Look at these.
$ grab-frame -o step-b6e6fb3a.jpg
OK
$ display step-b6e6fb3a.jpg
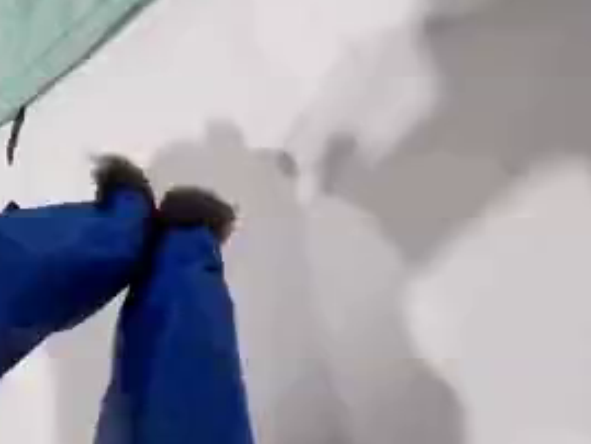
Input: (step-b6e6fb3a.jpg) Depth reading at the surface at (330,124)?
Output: 19.9 centimeters
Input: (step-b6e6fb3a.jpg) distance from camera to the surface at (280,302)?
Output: 20.2 centimeters
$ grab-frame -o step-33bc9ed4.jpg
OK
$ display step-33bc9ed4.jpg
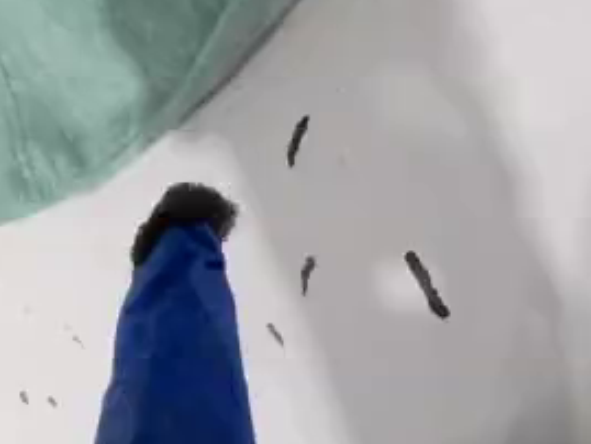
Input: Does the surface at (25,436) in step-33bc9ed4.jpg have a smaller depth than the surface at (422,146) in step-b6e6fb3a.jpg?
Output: no
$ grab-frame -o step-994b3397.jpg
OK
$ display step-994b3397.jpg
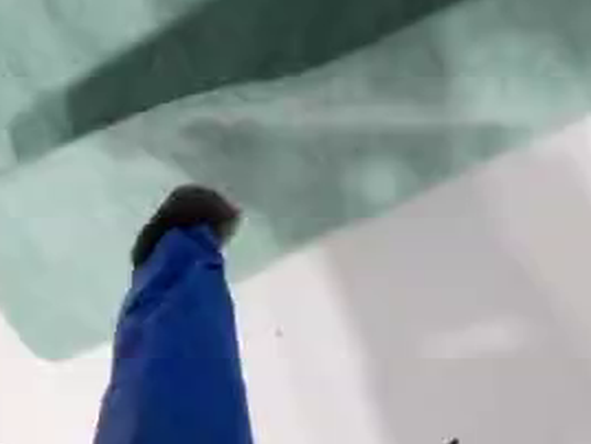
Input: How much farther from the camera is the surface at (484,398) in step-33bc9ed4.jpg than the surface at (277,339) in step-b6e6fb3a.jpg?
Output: 3.2 centimeters
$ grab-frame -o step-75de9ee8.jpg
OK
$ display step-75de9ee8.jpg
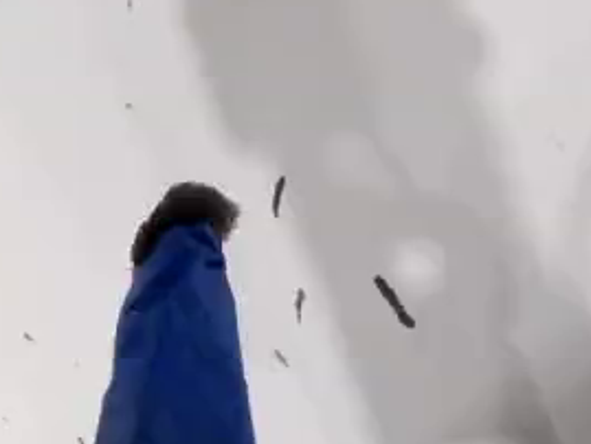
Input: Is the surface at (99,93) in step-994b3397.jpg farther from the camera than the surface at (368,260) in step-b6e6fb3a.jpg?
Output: yes
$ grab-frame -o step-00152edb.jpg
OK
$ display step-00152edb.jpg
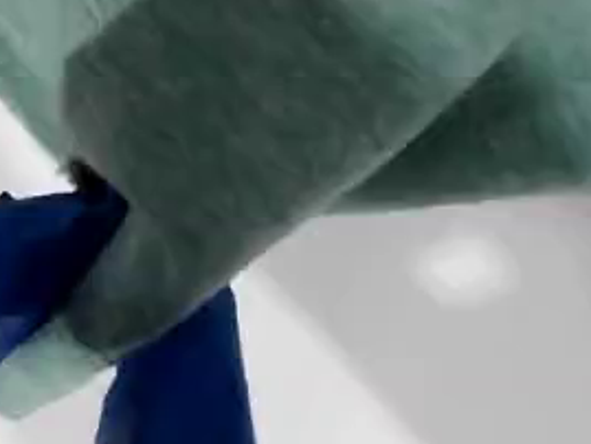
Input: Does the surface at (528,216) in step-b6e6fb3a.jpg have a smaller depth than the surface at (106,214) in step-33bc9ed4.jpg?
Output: yes
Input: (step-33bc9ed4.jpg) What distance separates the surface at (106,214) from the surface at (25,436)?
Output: 7.3 centimeters
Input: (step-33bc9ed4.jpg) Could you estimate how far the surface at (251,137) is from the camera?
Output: 23.1 centimeters
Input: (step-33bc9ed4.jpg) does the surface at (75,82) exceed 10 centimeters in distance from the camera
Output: yes
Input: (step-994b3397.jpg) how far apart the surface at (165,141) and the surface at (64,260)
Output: 4.8 centimeters
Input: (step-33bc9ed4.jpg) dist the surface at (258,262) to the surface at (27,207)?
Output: 6.0 centimeters
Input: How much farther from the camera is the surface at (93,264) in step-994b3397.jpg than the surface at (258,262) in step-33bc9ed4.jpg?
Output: 3.7 centimeters
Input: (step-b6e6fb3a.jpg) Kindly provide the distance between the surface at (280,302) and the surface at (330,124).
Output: 3.4 centimeters
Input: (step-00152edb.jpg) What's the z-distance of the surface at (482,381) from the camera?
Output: 14.7 centimeters
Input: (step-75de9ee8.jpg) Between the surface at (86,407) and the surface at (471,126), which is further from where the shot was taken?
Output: the surface at (86,407)
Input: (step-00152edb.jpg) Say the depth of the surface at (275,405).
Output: 16.4 centimeters
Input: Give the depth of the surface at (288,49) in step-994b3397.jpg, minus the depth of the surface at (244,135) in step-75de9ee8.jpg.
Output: -4.3 centimeters
